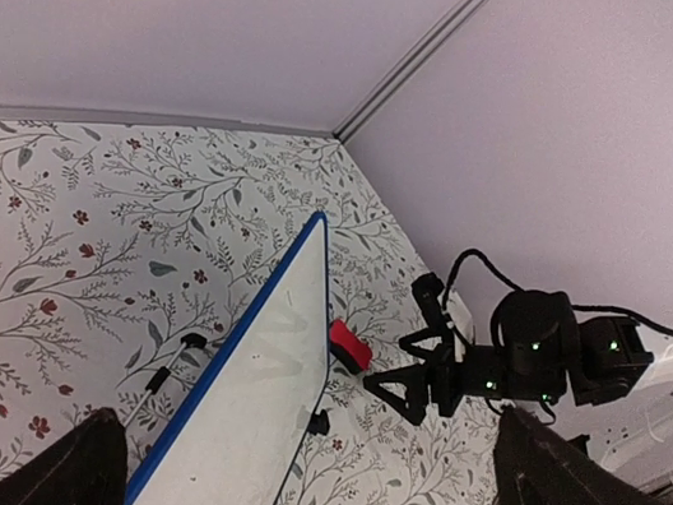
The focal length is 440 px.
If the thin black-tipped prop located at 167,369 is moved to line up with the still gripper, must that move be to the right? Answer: yep
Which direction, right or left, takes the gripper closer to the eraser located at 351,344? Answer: right
